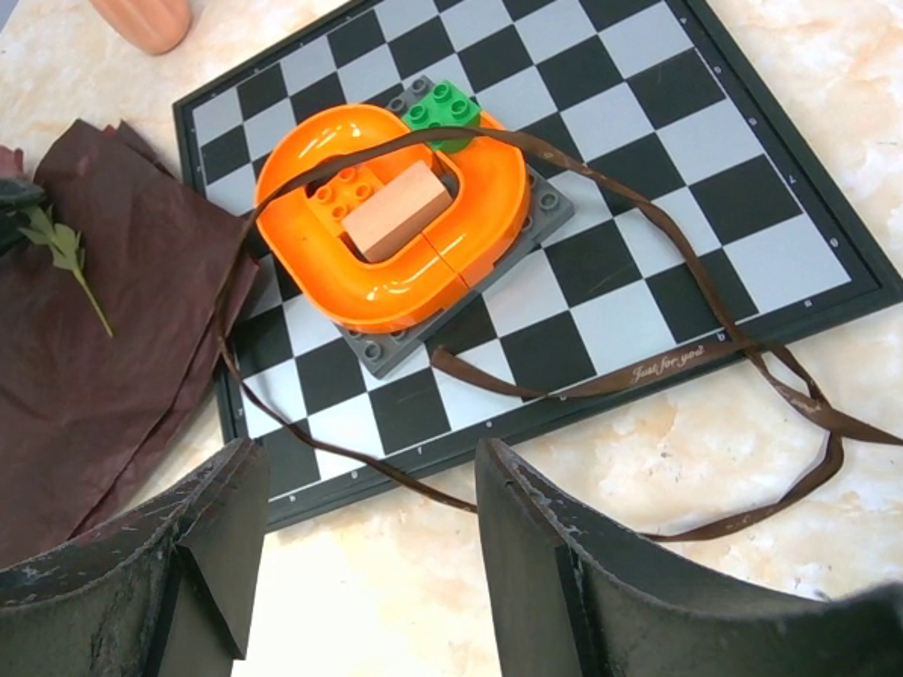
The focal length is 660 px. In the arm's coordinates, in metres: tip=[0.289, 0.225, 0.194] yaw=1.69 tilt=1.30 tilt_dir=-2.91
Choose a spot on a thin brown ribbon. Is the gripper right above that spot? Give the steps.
Thin brown ribbon: pixel (835, 421)
Where the gripper would land: (512, 543)
Error right in the picture ≈ 0.130 m
Error up in the picture ≈ 0.038 m
Picture right, in the arm's axes = (cos(yaw), sin(yaw)) = (cos(1.69), sin(1.69)) = (-0.119, 0.993)
Picture up, in the arm's axes = (-sin(yaw), cos(yaw)) = (-0.993, -0.119)
Move = error right × picture right + error up × picture up = 0.130 × (-0.119, 0.993) + 0.038 × (-0.993, -0.119) = (-0.053, 0.125) m
Goal = tip + move = (0.289, 0.225) + (-0.053, 0.125) = (0.236, 0.350) m
Length of the move = √((-0.053)² + 0.125²) = 0.136 m
Lined up (within 0.02 m)? 0.136 ≥ 0.02, so no
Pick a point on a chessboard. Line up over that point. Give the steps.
Chessboard: pixel (612, 73)
Where the gripper would land: (512, 543)
Error right in the picture ≈ 0.074 m
Error up in the picture ≈ 0.231 m
Picture right, in the arm's axes = (cos(yaw), sin(yaw)) = (cos(1.69), sin(1.69)) = (-0.119, 0.993)
Picture up, in the arm's axes = (-sin(yaw), cos(yaw)) = (-0.993, -0.119)
Move = error right × picture right + error up × picture up = 0.074 × (-0.119, 0.993) + 0.231 × (-0.993, -0.119) = (-0.238, 0.046) m
Goal = tip + move = (0.289, 0.225) + (-0.238, 0.046) = (0.051, 0.271) m
Length of the move = √((-0.238)² + 0.046²) = 0.242 m
Lined up before the move (within 0.02 m)? 0.242 ≥ 0.02, so no
